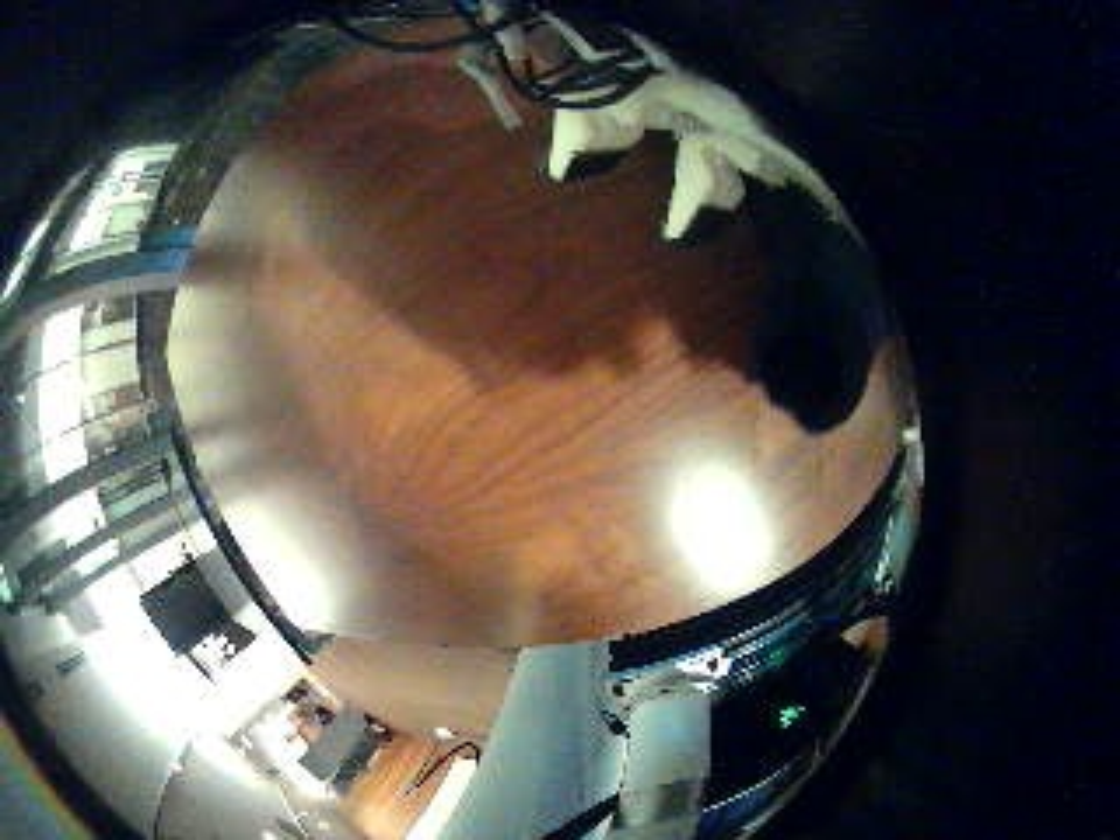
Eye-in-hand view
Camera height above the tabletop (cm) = 11.4
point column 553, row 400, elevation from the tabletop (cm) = 0.0
